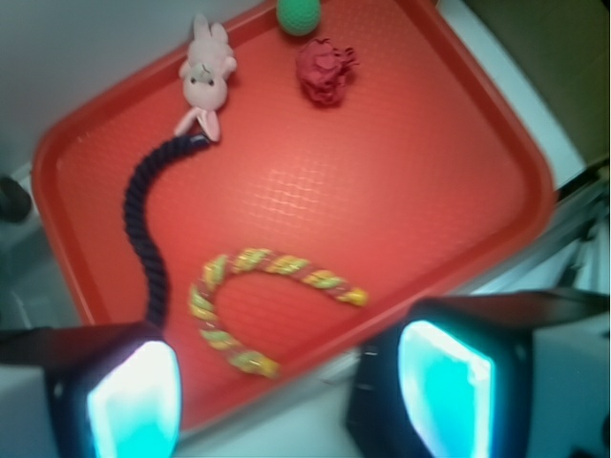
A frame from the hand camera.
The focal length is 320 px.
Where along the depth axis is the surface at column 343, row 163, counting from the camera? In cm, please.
That's 26.8 centimeters.
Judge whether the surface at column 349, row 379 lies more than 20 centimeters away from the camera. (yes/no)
yes
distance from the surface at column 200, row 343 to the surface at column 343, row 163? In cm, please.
Looks like 19.2 centimeters.
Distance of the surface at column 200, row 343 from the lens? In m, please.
It's about 0.258 meters away.
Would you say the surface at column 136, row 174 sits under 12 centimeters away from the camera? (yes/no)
no
